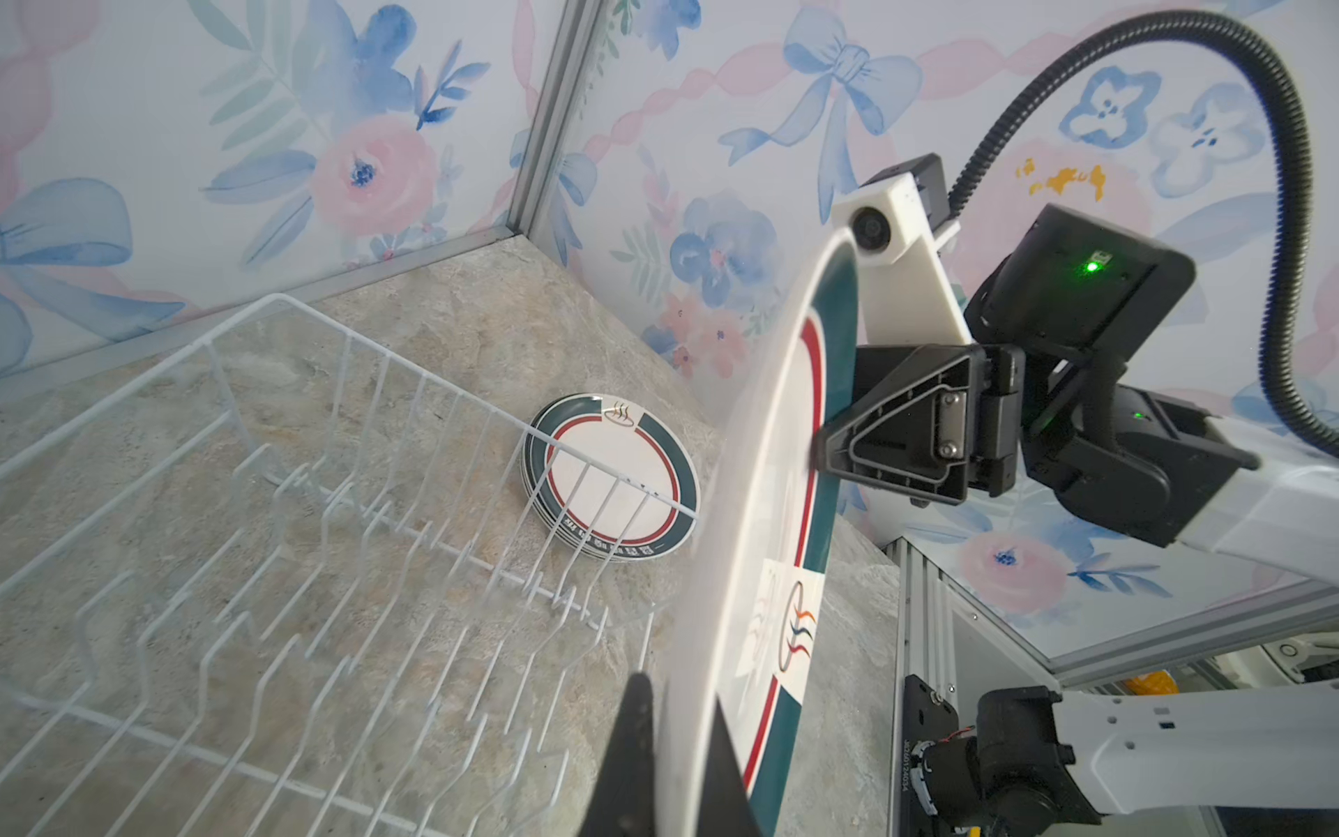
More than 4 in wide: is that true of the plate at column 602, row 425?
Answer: yes
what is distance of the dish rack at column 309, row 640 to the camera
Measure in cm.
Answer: approx. 30.2 cm
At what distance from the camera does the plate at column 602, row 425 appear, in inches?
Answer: approx. 19.8 in
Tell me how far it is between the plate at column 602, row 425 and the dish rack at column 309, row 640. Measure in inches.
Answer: approx. 11.5 in
